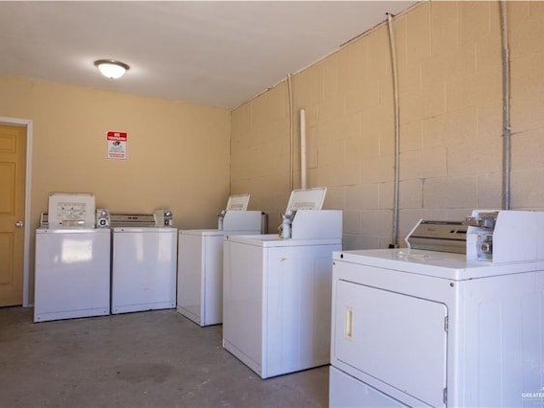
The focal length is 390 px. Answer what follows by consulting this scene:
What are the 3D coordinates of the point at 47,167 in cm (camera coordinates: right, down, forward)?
(-260, -43, 448)

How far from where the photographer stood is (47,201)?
14.7ft

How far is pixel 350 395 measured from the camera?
6.44 ft

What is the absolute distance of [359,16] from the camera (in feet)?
9.75

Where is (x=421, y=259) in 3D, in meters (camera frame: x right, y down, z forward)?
(0.71, 0.26, 1.83)

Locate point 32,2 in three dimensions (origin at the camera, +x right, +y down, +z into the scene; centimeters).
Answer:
(-173, -146, 280)

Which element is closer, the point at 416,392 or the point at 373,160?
the point at 416,392

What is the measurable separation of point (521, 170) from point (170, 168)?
4.08m

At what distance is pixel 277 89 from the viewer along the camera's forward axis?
4.49 metres

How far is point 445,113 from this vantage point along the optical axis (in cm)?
258

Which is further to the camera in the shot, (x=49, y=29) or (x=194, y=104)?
(x=194, y=104)

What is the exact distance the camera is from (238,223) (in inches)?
159

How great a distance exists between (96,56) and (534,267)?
3.90 metres

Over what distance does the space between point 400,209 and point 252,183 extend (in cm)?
244

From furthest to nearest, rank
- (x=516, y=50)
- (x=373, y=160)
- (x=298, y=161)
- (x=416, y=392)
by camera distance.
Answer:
(x=298, y=161) > (x=373, y=160) > (x=516, y=50) > (x=416, y=392)

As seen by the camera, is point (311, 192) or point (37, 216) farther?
point (37, 216)

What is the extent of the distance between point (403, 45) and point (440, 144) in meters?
0.85

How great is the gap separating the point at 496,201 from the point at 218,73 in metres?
3.04

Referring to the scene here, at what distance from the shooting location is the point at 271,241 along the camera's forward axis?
8.56 ft

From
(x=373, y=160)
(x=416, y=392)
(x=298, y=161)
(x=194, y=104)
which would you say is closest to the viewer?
(x=416, y=392)

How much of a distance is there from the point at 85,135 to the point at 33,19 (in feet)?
5.86

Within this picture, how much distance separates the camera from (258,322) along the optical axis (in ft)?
8.70

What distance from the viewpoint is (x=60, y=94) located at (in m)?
4.56
